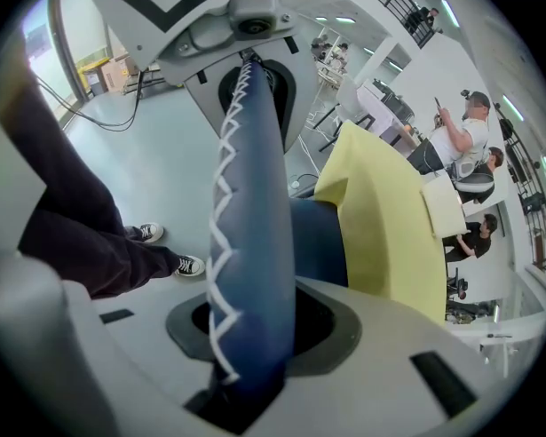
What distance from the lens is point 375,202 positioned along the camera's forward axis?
0.714 ft

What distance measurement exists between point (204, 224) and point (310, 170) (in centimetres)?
106.3

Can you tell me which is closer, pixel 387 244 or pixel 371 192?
pixel 387 244

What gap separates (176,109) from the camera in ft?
3.346

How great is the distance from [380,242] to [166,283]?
38.18 inches

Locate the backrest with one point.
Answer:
(252,237)

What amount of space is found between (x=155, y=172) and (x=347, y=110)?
1.746 metres

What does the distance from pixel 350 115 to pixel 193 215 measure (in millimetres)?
1581

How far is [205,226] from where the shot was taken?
82.6cm

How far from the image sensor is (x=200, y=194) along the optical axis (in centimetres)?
87.0

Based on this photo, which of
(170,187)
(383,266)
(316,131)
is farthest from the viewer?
(316,131)

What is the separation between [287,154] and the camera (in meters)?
1.227

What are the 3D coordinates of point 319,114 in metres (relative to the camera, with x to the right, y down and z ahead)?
(0.765, -1.669, 1.749)

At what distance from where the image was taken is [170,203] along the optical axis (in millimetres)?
782

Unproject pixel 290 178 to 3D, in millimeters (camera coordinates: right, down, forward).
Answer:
(158, -348, 1144)

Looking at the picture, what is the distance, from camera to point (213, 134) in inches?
41.45

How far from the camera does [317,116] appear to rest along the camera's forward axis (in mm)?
1697

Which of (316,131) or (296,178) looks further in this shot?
(316,131)
